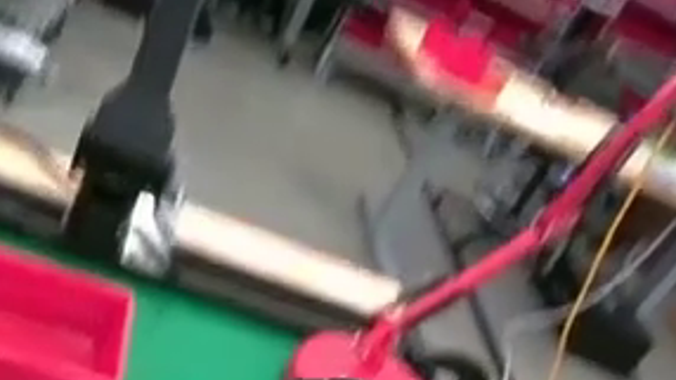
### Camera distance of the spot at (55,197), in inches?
28.8 in

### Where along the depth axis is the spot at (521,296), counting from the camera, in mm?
3201 mm

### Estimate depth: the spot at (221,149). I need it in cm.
302.1 cm

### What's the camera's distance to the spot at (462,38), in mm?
2459 mm

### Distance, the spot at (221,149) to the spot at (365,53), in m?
1.532 m

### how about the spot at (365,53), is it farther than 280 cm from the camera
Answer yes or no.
yes

